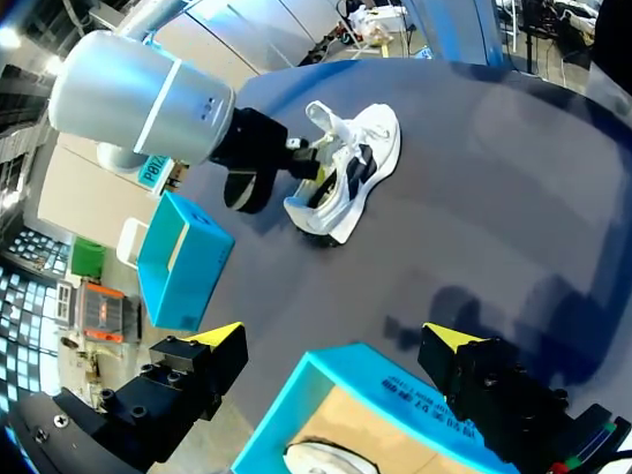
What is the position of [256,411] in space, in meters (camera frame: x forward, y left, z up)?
(0.421, 0.137, -0.376)

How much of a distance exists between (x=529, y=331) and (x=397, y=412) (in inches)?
8.52

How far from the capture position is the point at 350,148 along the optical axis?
359 millimetres

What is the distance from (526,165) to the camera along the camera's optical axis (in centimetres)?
27.4

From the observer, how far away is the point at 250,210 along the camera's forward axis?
0.915 feet

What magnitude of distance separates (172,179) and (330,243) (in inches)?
69.12

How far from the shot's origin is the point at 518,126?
291 millimetres

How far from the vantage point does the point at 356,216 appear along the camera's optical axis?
1.371 feet

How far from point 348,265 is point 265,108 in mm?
664

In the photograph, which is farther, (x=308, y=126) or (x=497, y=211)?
(x=308, y=126)

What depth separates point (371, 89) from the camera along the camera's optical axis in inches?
20.23

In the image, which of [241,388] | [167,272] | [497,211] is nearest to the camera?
[497,211]

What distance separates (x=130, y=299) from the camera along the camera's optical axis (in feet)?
9.89

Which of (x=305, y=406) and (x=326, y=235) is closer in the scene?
(x=305, y=406)

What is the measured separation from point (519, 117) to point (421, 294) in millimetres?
382

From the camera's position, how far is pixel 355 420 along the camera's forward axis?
31.0 centimetres

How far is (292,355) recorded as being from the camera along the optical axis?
41.7 cm

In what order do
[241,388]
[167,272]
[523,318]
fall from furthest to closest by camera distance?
[167,272] > [241,388] > [523,318]

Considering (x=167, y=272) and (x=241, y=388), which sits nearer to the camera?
(x=241, y=388)

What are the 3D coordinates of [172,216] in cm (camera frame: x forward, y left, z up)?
(78.8, 53.2, 7.5)

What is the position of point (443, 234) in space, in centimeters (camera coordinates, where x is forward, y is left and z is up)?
(33.4, -19.2, 0.3)

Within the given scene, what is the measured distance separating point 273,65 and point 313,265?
2440 millimetres

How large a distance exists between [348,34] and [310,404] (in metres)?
2.99
